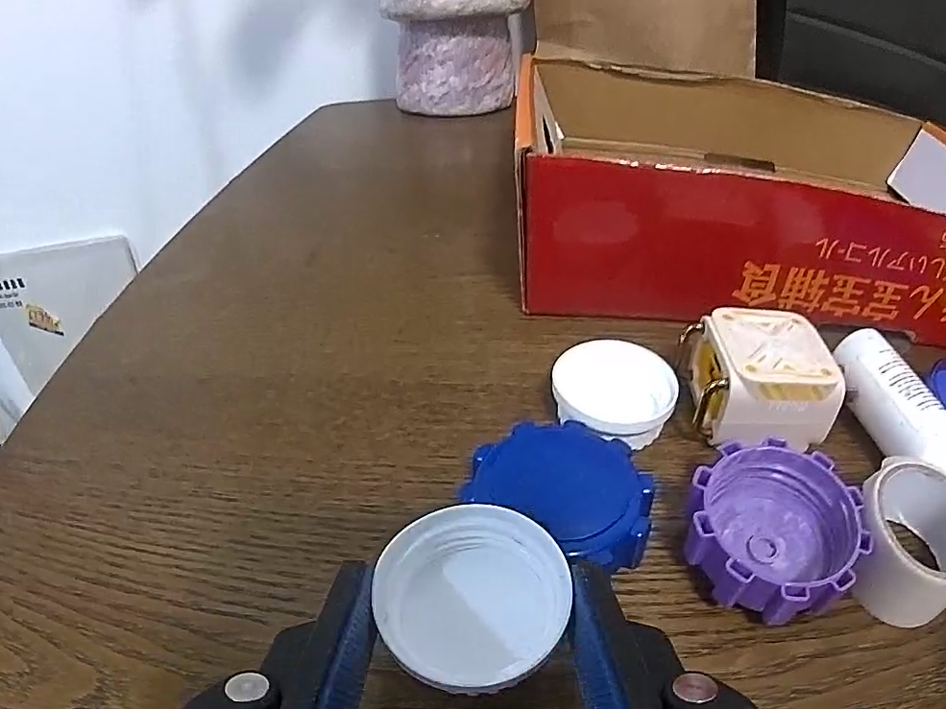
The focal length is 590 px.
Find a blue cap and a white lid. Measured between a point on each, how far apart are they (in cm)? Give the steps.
Blue cap: pixel (556, 490), depth ≈ 15.3 cm
White lid: pixel (471, 602), depth ≈ 11.1 cm
Gap across the image ≈ 2.8 cm
Depth gap = 15.3 − 11.1 = 4.2 cm
Distance = √(gap across the image² + depth gap²) = √(2.8² + 4.2²) = 5.0 cm
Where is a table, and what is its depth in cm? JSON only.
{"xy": [302, 350], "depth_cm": 23.1}
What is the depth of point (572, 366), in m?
0.19
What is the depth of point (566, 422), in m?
0.17
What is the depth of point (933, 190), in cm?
31.2
